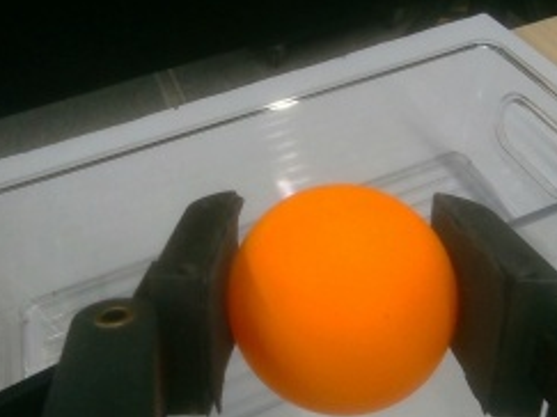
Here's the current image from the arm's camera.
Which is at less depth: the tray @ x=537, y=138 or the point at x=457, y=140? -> The tray @ x=537, y=138
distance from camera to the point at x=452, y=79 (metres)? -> 0.242 m
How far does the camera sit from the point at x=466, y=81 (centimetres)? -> 24.4 cm
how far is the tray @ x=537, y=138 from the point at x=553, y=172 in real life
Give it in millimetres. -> 17 mm
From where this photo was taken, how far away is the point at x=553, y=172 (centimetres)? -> 22.7 cm
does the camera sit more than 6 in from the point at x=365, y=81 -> Yes
